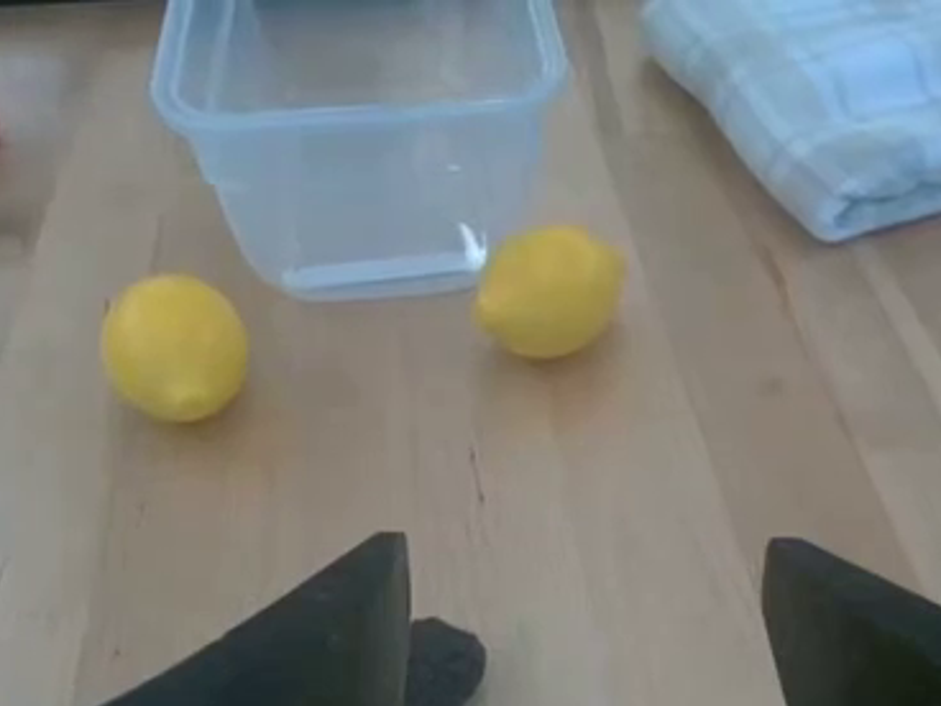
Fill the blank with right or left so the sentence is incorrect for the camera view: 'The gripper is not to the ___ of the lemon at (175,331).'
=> right
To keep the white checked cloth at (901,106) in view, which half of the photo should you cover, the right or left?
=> left
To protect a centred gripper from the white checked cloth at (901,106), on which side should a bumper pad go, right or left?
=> right
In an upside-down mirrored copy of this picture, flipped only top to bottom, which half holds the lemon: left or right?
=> left
